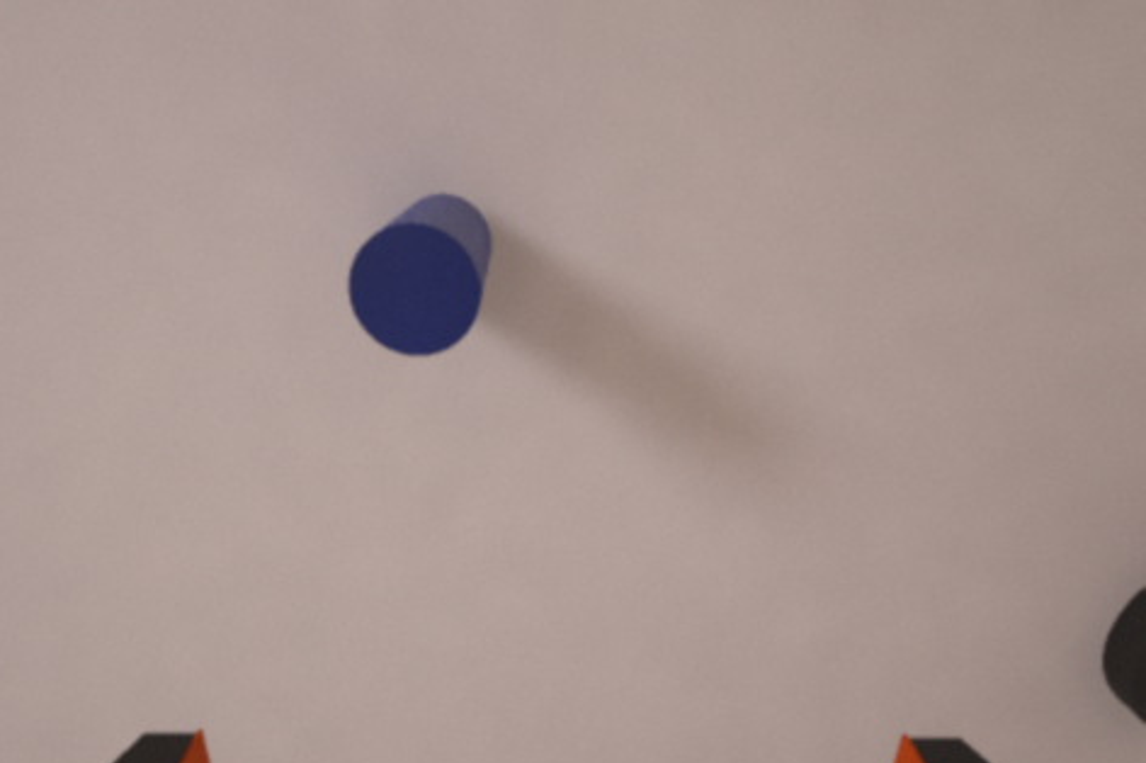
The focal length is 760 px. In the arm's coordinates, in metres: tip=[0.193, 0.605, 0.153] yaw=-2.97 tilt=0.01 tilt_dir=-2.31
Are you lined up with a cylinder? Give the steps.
Cylinder: at (423, 275)
Spot straight below the gripper: (531, 360)
Gap right in the image ≈ -0.027 m
Gap up in the image ≈ 0.044 m
Image right, in the arm's axes = (cos(yaw), sin(yaw)) = (cos(-2.97), sin(-2.97)) = (-0.985, -0.171)
Image up, in the arm's axes = (-sin(yaw), cos(yaw)) = (0.171, -0.985)
Move = gap right * image right + gap up * image up = -0.027 * (-0.985, -0.171) + 0.044 * (0.171, -0.985) = (0.034, -0.039) m
New position = tip + move = (0.193, 0.605) + (0.034, -0.039) = (0.227, 0.566) m
Length of the move = sqrt(0.034^2 + (-0.039)^2) = 0.052 m
Lined up (within 0.02 m)? 0.052 >= 0.02, so no
